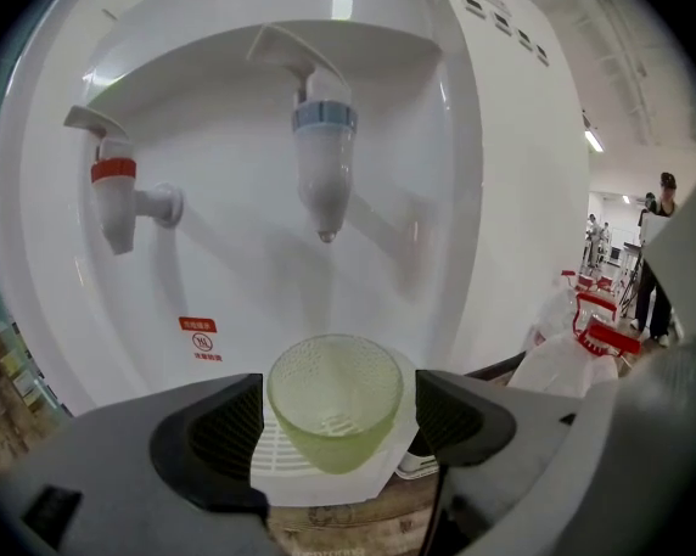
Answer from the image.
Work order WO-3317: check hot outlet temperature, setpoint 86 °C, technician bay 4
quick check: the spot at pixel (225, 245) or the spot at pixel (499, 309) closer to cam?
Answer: For the spot at pixel (225, 245) versus the spot at pixel (499, 309), closer to the camera is the spot at pixel (225, 245).
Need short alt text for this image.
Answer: Robot gripper holding a cup at a water dispenser.
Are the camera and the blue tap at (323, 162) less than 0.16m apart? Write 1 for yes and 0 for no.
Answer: 1
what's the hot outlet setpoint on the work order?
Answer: 86 °C
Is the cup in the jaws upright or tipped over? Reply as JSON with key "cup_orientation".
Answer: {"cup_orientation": "upright"}
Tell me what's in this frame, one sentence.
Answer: A gripper with black pads holds a pale green translucent cup in front of a white water dispenser, with red-handled clear plastic jugs and people in the room at the right.
